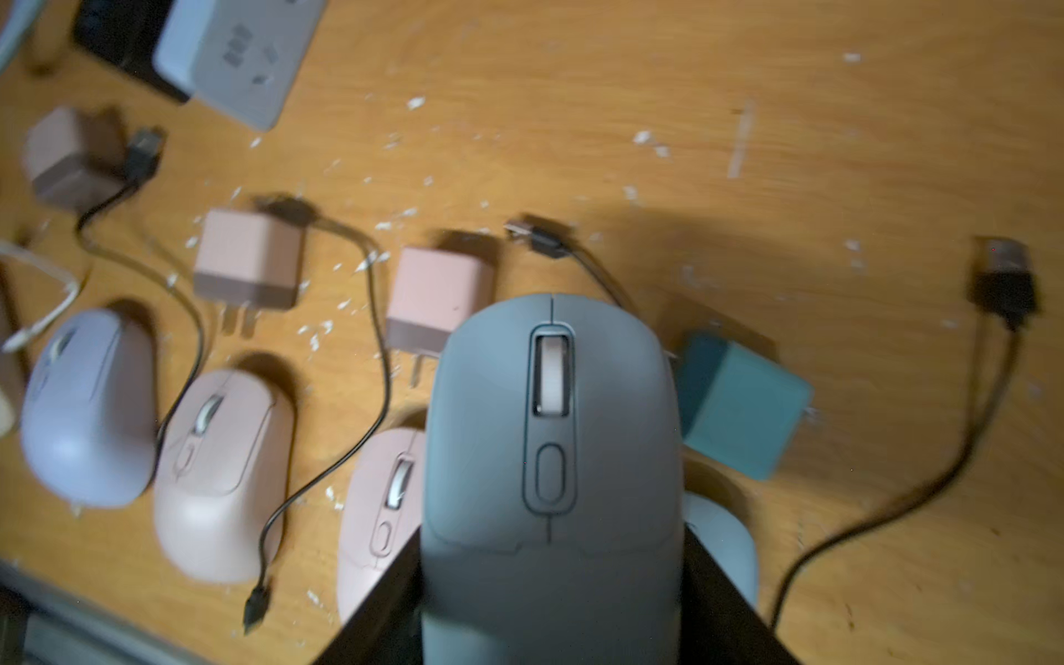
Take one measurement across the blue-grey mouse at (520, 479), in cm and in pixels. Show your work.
Actual span: about 4.7 cm
Opposite edges: (425, 480), (681, 478)
Apparent span = sqrt((681 - 425)^2 + (480 - 478)^2) = 256 px
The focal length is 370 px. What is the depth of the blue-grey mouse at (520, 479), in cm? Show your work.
Depth = focal length * actual span / apparent span = 370 * 4.7 / 256 = 6.8 cm
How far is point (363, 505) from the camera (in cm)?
16.5
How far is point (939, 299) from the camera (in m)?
0.146
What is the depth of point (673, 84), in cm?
16.7
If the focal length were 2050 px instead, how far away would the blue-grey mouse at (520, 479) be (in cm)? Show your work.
Depth = focal length * actual span / apparent span = 2050 * 4.7 / 256 = 37.6 cm
